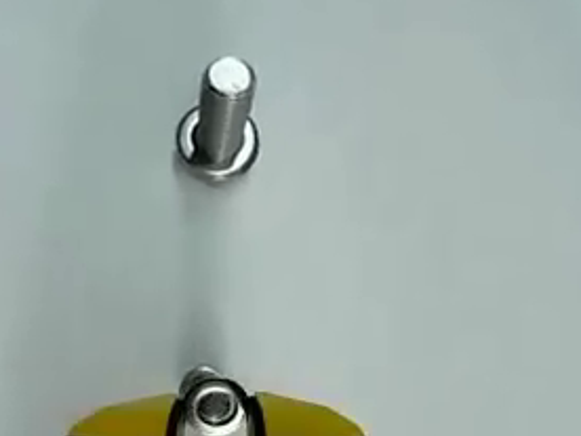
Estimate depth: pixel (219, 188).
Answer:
About 20.5 centimetres
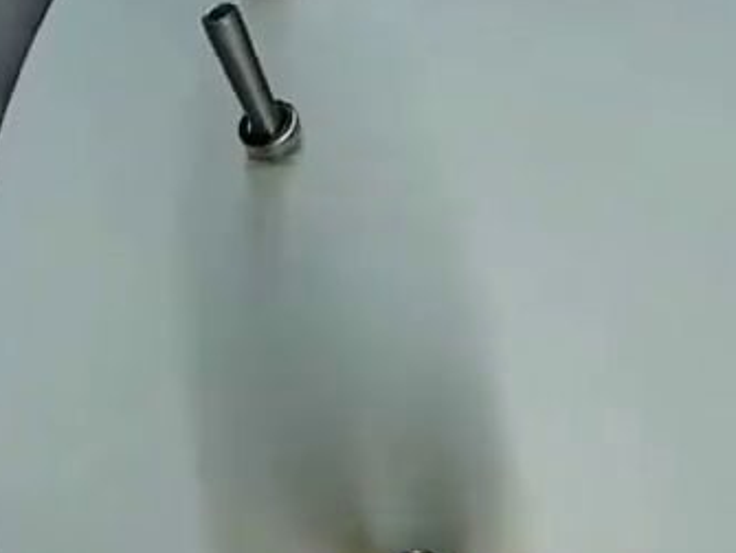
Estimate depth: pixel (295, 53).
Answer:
About 16.9 centimetres
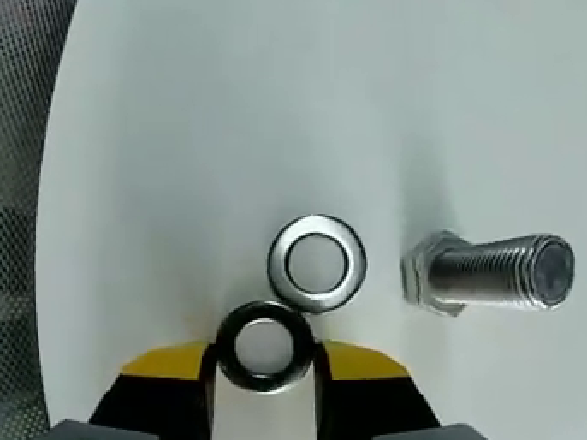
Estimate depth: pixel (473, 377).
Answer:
About 13.5 centimetres
